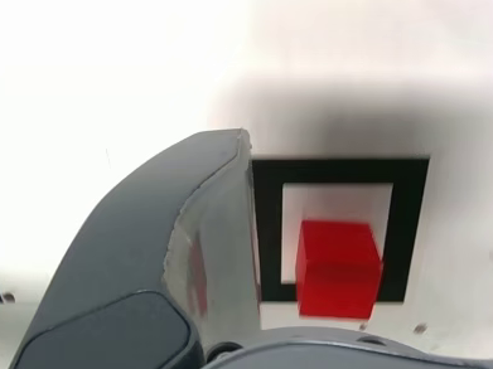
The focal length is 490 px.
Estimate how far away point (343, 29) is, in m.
0.237
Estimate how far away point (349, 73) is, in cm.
24.7
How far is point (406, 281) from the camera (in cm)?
30.9
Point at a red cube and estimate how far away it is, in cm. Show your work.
Position in the image: (338, 266)
Edges: (335, 316), (341, 222)
Span in the image = sqrt((341 - 335)^2 + (316 - 222)^2) = 94 px
True span ≈ 5.3 cm
Depth = focal length * true span / span in the image = 490 * 5.3 / 94 = 27.6 cm
